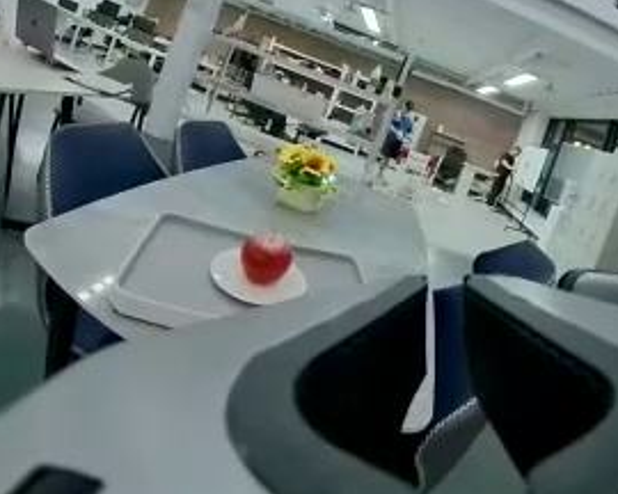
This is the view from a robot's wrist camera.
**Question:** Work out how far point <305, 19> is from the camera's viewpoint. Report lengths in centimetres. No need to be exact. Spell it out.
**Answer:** Two hundred seventy-one centimetres.

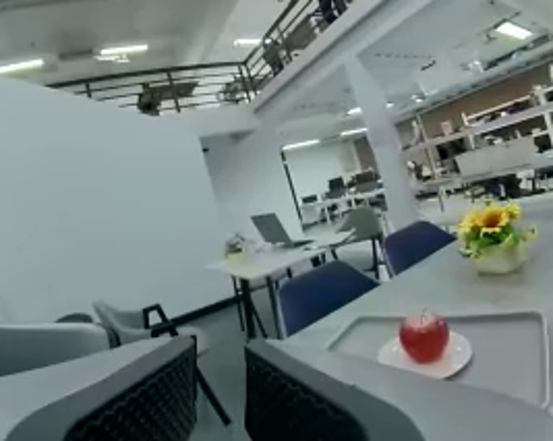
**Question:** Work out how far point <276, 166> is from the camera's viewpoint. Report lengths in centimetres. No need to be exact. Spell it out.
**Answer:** Five hundred sixty-nine centimetres.

